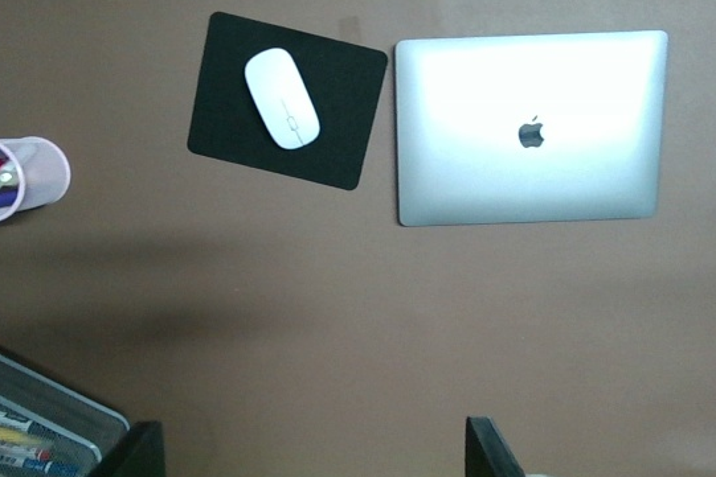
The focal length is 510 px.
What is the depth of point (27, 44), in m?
0.582
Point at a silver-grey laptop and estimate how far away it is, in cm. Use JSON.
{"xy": [528, 128], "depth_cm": 58.6}
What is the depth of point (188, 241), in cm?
62.6
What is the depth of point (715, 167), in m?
0.596
